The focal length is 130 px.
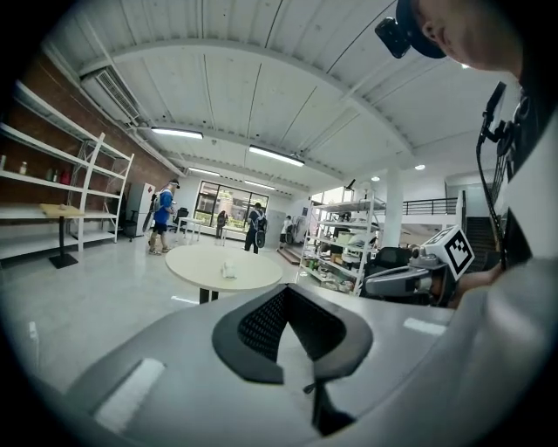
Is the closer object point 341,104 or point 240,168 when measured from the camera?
point 341,104

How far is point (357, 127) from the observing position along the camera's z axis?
1731 mm

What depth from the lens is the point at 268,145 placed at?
281.5cm

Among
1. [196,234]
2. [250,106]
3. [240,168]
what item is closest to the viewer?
[250,106]

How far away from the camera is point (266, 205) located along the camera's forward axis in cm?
571.3

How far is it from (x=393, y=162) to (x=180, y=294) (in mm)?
4168

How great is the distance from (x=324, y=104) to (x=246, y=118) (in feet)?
4.61

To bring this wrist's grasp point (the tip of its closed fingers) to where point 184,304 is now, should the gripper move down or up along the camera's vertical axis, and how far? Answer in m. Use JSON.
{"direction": "down", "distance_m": 0.938}

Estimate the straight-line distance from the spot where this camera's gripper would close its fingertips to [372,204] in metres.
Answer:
2.37

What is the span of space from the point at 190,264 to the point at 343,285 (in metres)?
2.40

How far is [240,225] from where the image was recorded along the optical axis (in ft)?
18.38

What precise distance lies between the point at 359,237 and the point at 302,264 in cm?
196.9

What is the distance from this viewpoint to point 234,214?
18.032 feet

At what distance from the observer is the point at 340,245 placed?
2420mm

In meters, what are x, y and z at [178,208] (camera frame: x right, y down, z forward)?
(-4.666, -0.616, 4.964)

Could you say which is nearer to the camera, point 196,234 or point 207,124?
point 207,124

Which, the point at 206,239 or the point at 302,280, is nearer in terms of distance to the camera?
the point at 302,280

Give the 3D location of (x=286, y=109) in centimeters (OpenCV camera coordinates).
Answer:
(5.6, -178.6, 171.6)

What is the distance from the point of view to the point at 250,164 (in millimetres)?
4104

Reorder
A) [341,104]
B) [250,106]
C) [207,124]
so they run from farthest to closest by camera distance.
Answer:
1. [207,124]
2. [250,106]
3. [341,104]

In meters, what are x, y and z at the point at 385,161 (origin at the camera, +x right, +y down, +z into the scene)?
(2.136, -1.267, 2.180)

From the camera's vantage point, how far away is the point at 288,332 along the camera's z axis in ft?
4.04

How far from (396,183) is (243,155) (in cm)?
385.3

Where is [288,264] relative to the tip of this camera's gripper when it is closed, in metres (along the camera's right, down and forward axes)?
(0.160, 1.311, 3.945)

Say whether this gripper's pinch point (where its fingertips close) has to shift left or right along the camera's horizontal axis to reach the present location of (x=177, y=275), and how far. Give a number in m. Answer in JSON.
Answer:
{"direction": "left", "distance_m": 0.612}

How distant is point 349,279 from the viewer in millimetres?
2367

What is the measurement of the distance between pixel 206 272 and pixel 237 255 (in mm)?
596
